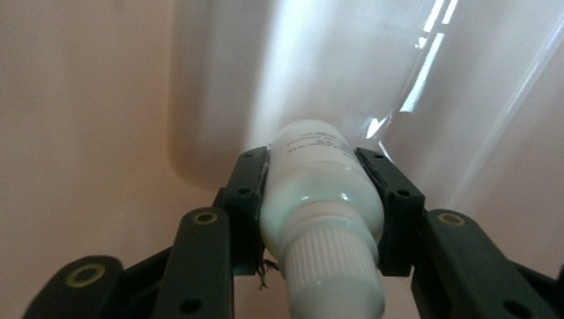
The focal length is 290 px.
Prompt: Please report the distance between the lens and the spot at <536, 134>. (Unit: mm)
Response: 118

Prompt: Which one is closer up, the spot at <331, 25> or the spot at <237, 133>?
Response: spot at <331, 25>

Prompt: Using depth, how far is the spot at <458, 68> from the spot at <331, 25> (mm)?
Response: 51

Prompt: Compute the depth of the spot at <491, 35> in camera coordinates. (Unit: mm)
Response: 102

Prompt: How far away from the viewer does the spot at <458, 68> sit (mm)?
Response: 108

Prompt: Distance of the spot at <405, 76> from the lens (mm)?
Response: 110

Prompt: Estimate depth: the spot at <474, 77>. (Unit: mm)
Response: 109

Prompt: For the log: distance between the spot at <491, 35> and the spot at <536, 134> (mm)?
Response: 48

